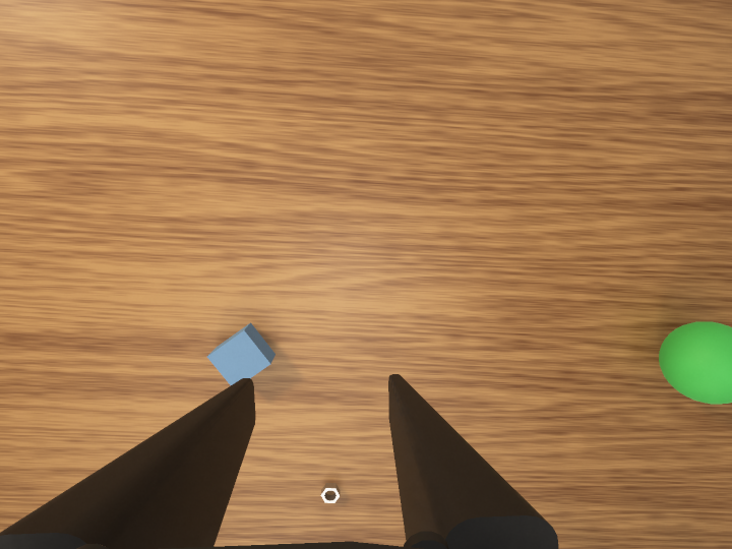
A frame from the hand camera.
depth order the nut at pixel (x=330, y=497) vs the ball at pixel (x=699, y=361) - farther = nut
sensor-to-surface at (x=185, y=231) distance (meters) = 0.225
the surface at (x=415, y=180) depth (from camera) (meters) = 0.225
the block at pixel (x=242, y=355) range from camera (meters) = 0.221
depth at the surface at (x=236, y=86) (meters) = 0.214
